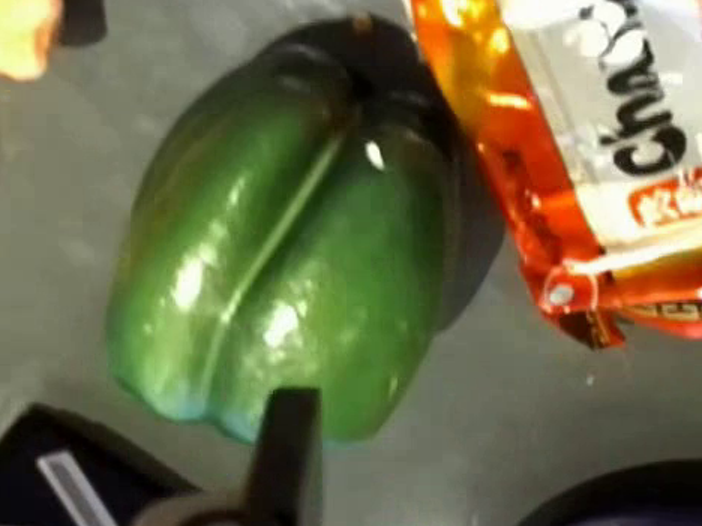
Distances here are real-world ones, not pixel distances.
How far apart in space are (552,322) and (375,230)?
0.215 ft

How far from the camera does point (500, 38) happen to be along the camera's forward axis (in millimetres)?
237

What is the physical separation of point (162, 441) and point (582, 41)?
0.612 feet

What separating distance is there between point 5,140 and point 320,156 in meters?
0.120

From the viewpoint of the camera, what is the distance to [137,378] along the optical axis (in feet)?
0.797

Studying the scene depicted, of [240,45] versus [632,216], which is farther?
[240,45]

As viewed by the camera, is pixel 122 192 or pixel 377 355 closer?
pixel 377 355

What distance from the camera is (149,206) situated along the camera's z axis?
0.807 ft

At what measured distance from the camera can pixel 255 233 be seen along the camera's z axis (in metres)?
0.226

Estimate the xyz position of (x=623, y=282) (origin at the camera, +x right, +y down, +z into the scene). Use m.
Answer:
(0.065, 0.005, 0.259)

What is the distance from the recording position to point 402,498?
33.7cm

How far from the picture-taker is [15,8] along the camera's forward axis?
262 millimetres

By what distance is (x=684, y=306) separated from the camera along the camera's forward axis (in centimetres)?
25.8

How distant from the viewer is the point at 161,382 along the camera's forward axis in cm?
23.9

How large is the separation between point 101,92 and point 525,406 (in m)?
0.145

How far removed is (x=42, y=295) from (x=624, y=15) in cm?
19.1

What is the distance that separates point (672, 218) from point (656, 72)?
0.035m

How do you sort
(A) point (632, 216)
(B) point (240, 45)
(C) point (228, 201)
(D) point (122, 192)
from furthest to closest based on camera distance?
(D) point (122, 192) → (B) point (240, 45) → (A) point (632, 216) → (C) point (228, 201)

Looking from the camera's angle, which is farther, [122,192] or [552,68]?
[122,192]

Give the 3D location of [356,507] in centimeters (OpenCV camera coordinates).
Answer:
(0.2, 7.7, 34.3)

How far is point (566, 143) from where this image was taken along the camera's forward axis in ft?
0.809

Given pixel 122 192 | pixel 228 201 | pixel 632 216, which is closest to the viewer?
pixel 228 201

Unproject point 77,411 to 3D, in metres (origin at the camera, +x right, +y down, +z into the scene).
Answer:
(-0.085, 0.047, 0.350)
